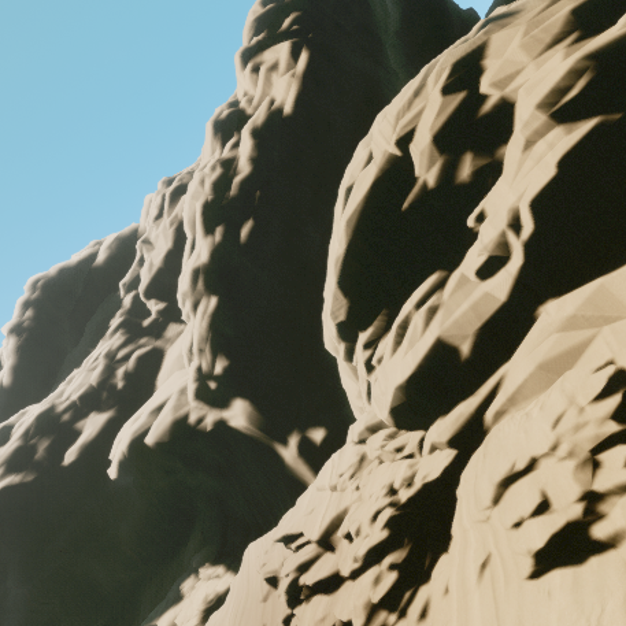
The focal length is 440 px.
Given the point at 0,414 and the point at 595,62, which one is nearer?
the point at 595,62

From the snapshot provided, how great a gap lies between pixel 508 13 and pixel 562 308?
9980 millimetres

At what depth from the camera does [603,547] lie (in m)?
9.06

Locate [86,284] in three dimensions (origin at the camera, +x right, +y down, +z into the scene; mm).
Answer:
(-38682, -5471, 76857)

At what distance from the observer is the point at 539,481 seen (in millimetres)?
10361

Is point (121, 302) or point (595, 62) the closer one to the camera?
point (595, 62)

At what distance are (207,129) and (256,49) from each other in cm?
866

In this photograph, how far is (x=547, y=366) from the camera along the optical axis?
1184 centimetres

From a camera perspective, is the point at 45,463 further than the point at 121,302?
No

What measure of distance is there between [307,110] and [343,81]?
3798 mm

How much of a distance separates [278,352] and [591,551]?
2810 cm

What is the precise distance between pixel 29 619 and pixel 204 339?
3433cm

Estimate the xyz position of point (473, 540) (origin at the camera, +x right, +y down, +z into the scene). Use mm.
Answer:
(4198, 5824, 11959)

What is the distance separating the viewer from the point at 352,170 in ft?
61.0

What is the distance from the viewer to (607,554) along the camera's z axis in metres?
8.85

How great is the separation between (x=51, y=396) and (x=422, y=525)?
58.1m

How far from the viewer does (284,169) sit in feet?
110

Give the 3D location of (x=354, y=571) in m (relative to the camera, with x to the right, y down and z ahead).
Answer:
(1.28, 7.75, 14.23)

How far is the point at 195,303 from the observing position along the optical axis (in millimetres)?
38209

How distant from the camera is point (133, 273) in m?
62.8

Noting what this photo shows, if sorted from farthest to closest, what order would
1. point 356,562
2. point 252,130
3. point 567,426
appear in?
point 252,130
point 356,562
point 567,426

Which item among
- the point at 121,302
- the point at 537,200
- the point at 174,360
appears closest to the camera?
the point at 537,200

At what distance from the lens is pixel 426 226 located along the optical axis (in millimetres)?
15879
